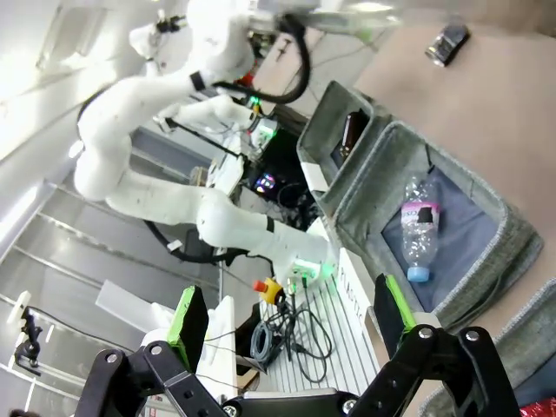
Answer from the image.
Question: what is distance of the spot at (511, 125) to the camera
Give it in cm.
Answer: The depth is 40.2 cm.

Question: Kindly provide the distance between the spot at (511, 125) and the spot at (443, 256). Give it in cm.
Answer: Just about 25.3 cm.

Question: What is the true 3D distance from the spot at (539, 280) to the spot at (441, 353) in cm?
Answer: roughly 34.1 cm

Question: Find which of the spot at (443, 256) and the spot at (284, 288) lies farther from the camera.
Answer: That's the spot at (284, 288).

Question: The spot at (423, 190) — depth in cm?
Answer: Maybe 53.7 cm.

